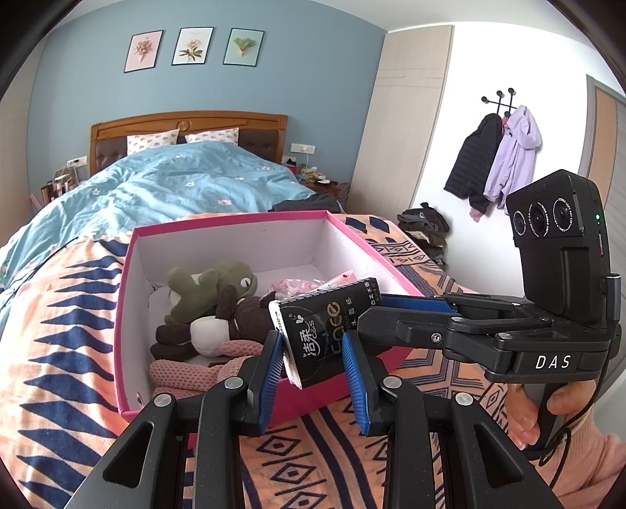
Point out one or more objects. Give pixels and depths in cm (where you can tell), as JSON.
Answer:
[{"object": "brown plush", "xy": [239, 317], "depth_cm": 23.2}, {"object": "pink knitted plush", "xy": [188, 372], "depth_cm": 19.0}, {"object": "black tissue pack", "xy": [325, 321], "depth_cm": 12.4}, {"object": "green frog plush", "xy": [219, 282]}, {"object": "pink box", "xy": [231, 222], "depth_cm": 30.9}, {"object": "blue floral duvet", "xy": [176, 184], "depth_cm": 101.5}]

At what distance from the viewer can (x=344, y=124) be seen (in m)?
2.035

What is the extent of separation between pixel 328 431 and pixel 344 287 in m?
0.171

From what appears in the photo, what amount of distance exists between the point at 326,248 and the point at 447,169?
1.607 meters

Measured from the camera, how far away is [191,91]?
1342 mm

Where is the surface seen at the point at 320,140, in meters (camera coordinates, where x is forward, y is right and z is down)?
(2.064, 0.052, -1.307)

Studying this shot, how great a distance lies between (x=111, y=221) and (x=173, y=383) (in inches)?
29.24

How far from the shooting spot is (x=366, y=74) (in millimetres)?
1746

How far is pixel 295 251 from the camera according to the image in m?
0.398

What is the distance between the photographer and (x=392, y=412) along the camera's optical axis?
67mm

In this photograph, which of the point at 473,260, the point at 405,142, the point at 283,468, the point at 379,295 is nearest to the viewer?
the point at 379,295

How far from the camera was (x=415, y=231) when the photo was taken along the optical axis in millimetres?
1557

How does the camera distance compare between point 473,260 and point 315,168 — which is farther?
point 315,168

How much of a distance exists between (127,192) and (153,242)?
0.963 m

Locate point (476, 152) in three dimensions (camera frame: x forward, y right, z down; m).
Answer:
(1.155, 1.051, -0.806)

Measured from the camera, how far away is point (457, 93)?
3.796 feet

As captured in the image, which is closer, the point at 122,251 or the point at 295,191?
the point at 122,251

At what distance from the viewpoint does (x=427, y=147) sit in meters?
1.557
